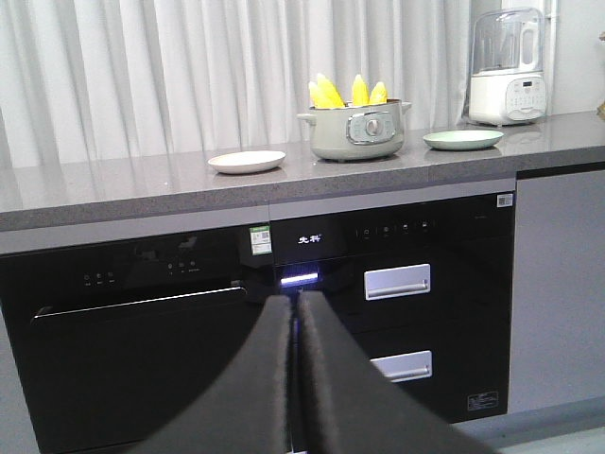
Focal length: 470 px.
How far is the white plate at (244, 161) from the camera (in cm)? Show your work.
Real span ≈ 17.5 cm
Opposite edges: (211, 165), (283, 158)
Apparent span = √((283 - 211)² + (165 - 158)²) = 72 px
Depth = focal length × real span / apparent span = 470 × 17.5 / 72 = 114.2 cm
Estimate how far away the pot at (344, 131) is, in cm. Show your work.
Real span ≈ 22.4 cm
Opposite edges: (311, 135), (402, 126)
Apparent span = √((402 - 311)² + (135 - 126)²) = 91 px
Depth = focal length × real span / apparent span = 470 × 22.4 / 91 = 115.7 cm
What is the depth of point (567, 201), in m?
1.129
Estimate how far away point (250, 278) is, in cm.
107.0
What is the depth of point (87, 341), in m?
1.043
